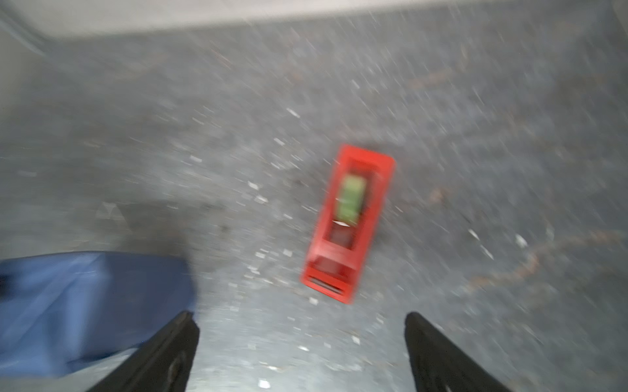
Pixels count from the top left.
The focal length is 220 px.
(1) which one closer to camera, the spot at pixel (x=337, y=164) or the spot at pixel (x=434, y=370)?
Solution: the spot at pixel (x=434, y=370)
(2) Camera distance of the spot at pixel (x=92, y=21)? Measure in centimetres.
Solution: 51.3 cm
(3) How far is the spot at pixel (x=304, y=259) from me, looking through this camera? Measure in centimetres.
Solution: 28.4 cm
(4) Guess how far the spot at pixel (x=162, y=96) is from the lens. Measure in centimetres.
Solution: 41.7 cm
(5) Please report the distance between the lens and the spot at pixel (x=380, y=333). Measure in centimetres.
Solution: 24.7 cm
(6) I'd like to know the distance between the spot at pixel (x=304, y=259) and the spot at pixel (x=162, y=96). Measure in centimetres.
Solution: 39.1 cm
(7) the depth at the spot at pixel (x=430, y=174)? Measure in centimetres.
Solution: 29.8 cm
